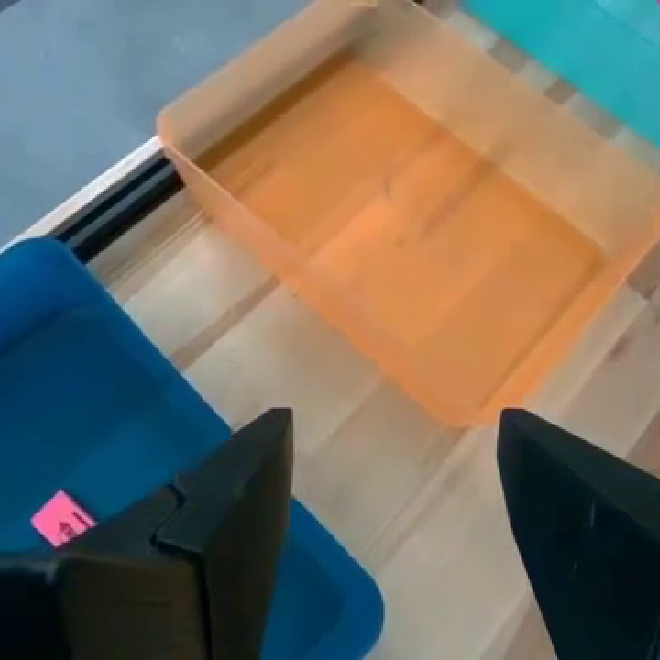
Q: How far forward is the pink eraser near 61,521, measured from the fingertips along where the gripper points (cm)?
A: About 15.7cm
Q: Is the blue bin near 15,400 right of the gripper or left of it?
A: Left
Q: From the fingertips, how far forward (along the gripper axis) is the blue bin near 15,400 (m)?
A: About 0.203m
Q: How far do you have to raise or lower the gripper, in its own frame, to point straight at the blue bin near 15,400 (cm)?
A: Down: 9.3cm
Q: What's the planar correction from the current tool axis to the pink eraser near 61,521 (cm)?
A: Left: 16.1cm, down: 13.9cm
